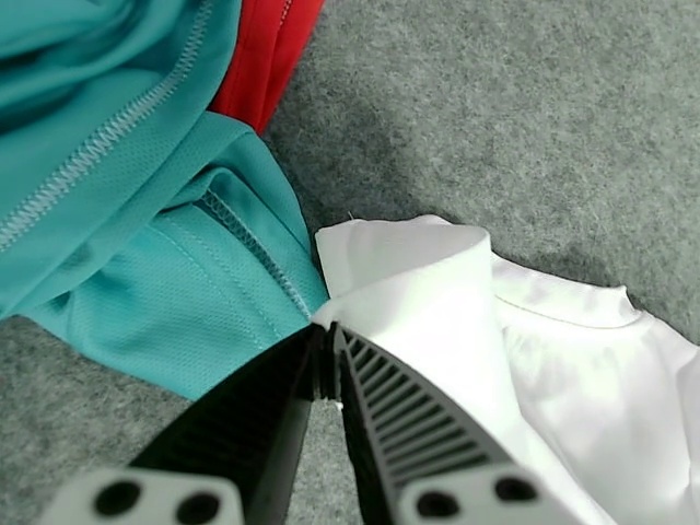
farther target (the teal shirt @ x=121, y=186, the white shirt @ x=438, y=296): white shirt
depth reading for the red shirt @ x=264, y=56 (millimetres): 172
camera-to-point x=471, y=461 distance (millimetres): 84
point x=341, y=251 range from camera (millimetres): 168
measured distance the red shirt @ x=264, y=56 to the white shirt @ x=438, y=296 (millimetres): 101
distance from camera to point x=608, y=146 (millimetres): 231
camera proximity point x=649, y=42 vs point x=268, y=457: point x=268, y=457
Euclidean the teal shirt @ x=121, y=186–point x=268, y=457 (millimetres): 85
